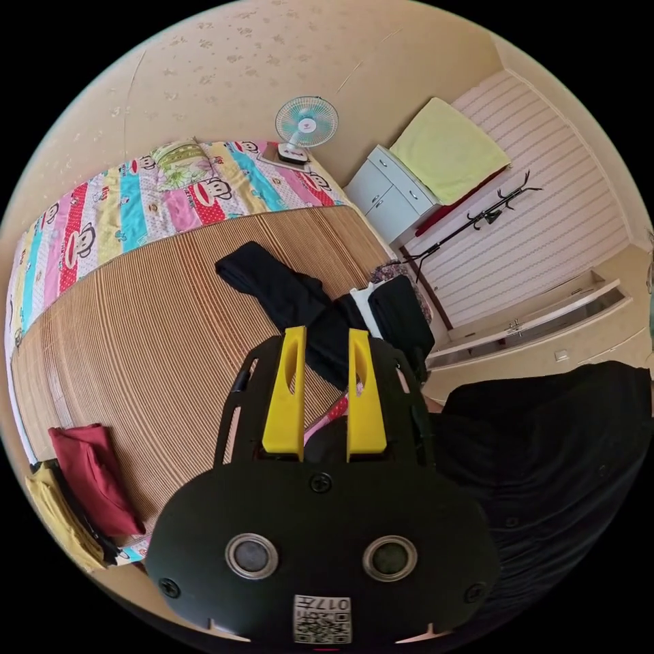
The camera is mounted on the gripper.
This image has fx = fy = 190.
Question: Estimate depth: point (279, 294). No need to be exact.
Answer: 26 inches

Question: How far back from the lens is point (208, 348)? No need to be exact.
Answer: 22 inches

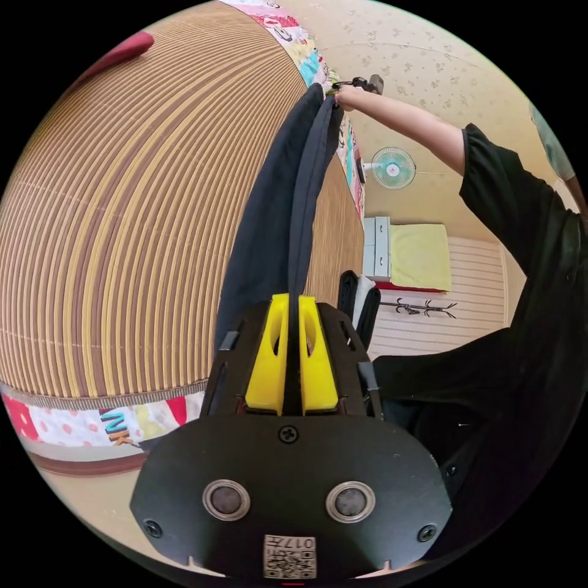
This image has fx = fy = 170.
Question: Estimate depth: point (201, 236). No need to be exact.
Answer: 9 inches

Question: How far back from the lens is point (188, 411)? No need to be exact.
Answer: 8 inches

